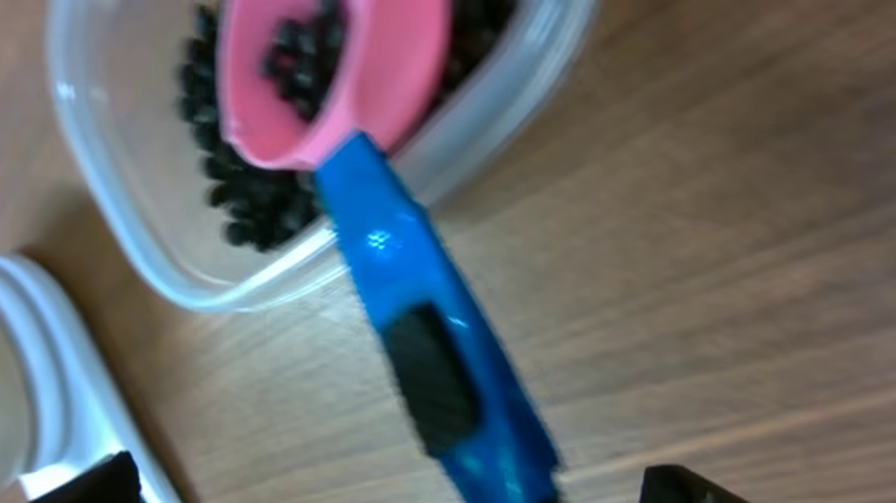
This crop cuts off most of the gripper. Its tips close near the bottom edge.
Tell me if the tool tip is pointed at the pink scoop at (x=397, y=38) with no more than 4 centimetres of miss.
no
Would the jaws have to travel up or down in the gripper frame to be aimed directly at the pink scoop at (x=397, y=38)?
up
